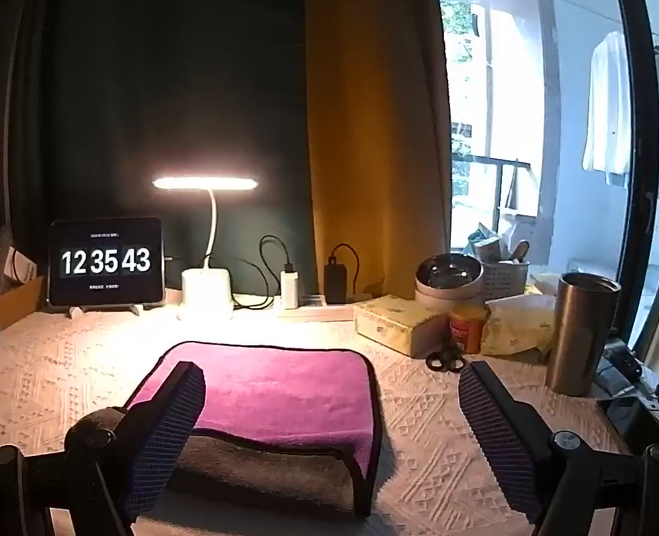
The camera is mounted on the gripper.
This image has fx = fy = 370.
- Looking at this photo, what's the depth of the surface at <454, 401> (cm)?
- Depth: 41.1 centimeters.
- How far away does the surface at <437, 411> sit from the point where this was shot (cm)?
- Close to 39.4 centimeters.
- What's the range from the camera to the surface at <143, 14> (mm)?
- Somewhere near 543 millimeters.
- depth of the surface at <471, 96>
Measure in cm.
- The camera is 218.4 centimeters from the surface at <471, 96>.
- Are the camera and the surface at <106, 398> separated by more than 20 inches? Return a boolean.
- false
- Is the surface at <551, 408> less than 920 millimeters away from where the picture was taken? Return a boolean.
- true
